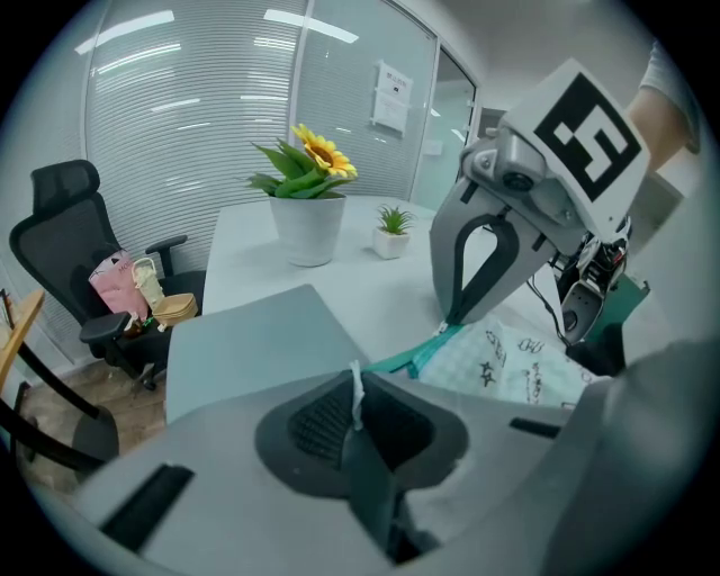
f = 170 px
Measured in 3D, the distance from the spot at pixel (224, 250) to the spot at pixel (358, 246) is 25.2cm.
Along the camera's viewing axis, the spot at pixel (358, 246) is 31.5cm out.
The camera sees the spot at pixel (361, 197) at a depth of 90.7cm.
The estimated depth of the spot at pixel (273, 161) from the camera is 15.8cm.
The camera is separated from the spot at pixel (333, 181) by 16.7cm.
